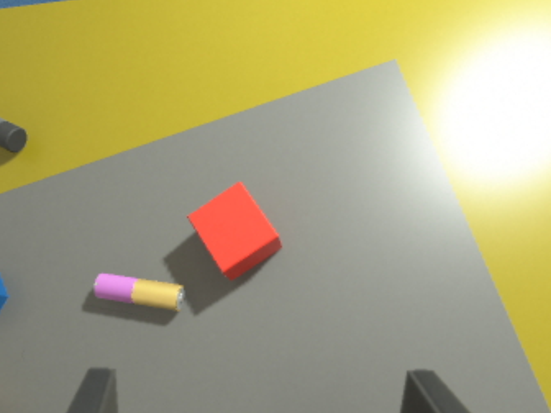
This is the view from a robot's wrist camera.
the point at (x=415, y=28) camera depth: 29.9 cm
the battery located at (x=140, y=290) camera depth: 24.7 cm
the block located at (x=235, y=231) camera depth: 24.1 cm
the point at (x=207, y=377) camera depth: 24.4 cm
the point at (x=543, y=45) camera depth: 28.7 cm
